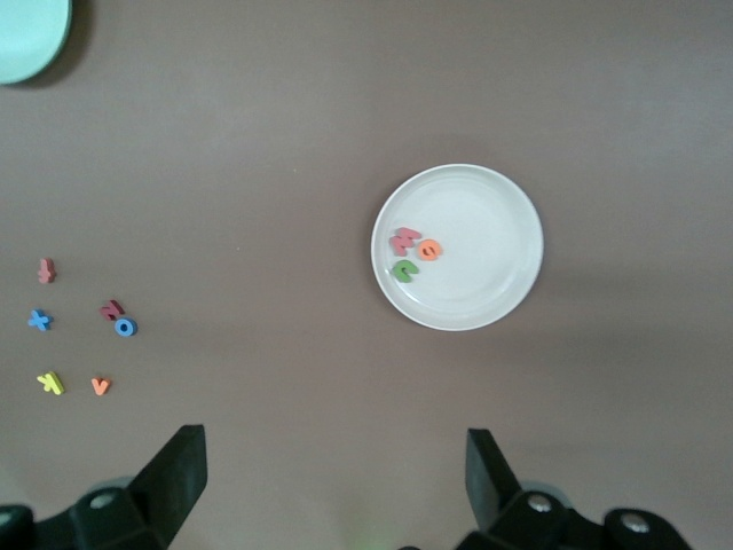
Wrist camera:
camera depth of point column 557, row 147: 508 mm
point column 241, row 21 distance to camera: 502 mm
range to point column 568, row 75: 489 mm
